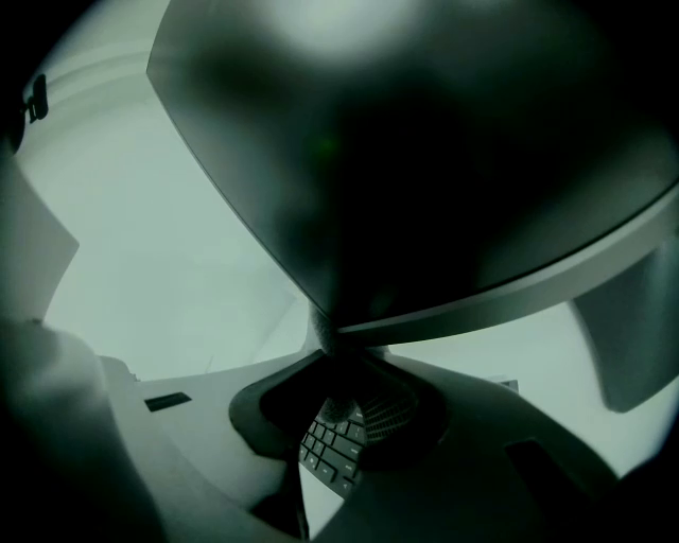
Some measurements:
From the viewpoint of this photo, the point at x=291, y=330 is 0.599 metres away.
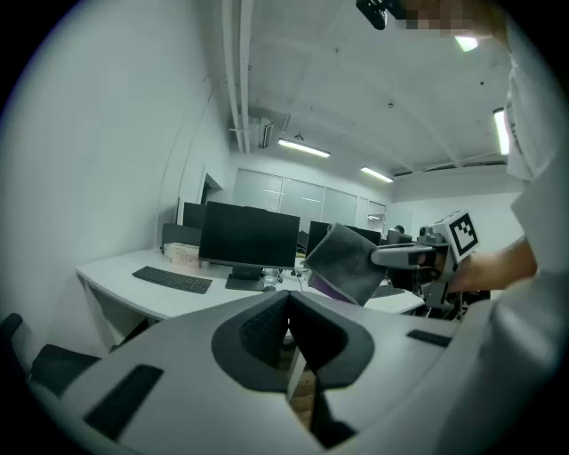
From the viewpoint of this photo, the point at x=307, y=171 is 3.537 metres away.
